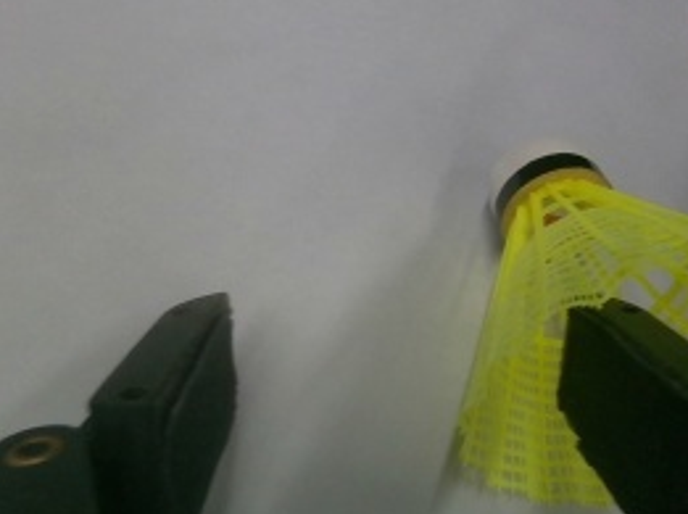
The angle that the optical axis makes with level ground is 53°.
